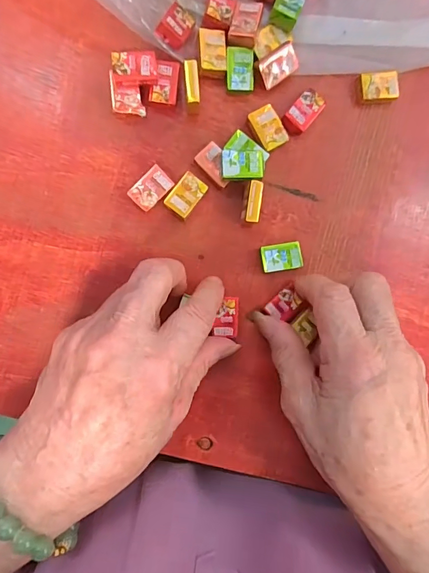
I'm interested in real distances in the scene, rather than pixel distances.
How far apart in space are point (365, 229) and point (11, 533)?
0.257 metres

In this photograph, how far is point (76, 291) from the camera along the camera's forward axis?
0.784ft

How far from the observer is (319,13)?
255 mm

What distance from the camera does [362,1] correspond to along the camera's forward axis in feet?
0.858

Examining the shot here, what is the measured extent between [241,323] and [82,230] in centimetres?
11.4

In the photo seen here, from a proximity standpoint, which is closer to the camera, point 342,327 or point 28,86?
point 342,327

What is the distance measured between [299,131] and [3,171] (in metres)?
0.182

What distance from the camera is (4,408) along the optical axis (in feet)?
0.761

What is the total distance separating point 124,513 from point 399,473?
6.03 inches

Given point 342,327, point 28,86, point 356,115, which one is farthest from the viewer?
point 356,115

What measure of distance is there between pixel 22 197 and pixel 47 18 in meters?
0.109

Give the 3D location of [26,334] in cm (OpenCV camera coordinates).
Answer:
(-11.2, 2.9, 23.4)

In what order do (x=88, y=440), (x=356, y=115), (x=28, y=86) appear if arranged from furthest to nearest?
1. (x=356, y=115)
2. (x=28, y=86)
3. (x=88, y=440)

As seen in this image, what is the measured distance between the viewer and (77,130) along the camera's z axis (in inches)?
9.39

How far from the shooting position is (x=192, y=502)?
0.816ft

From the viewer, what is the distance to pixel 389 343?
19.4 centimetres

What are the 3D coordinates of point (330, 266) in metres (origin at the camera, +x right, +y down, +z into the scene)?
(0.077, -0.013, 0.260)

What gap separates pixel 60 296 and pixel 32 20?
165mm

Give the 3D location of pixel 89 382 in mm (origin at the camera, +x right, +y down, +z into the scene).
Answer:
(-56, 43, 175)

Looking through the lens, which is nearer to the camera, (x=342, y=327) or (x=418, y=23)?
(x=342, y=327)

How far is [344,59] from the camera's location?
0.849 feet

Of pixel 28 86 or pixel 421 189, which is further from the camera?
pixel 421 189

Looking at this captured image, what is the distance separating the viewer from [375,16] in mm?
263
